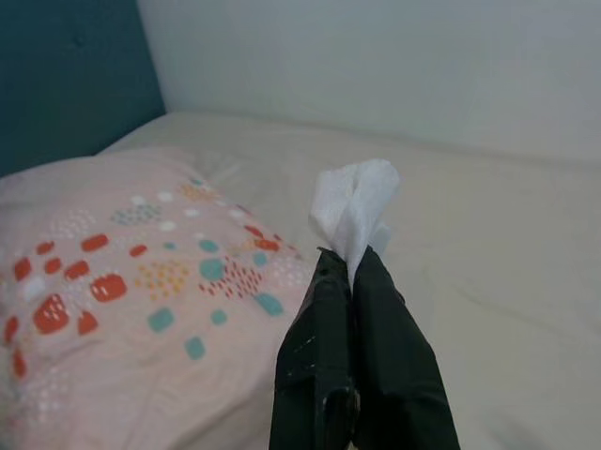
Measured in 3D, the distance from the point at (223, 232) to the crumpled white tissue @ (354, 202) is 0.394 metres.
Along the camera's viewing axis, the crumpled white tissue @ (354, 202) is 0.096 metres out.
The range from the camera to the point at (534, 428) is 0.415 metres.
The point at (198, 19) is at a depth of 0.965 metres.
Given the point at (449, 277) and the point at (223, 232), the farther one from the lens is the point at (449, 277).
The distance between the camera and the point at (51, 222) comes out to 0.481 metres.
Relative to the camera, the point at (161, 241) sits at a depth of 0.442 metres.
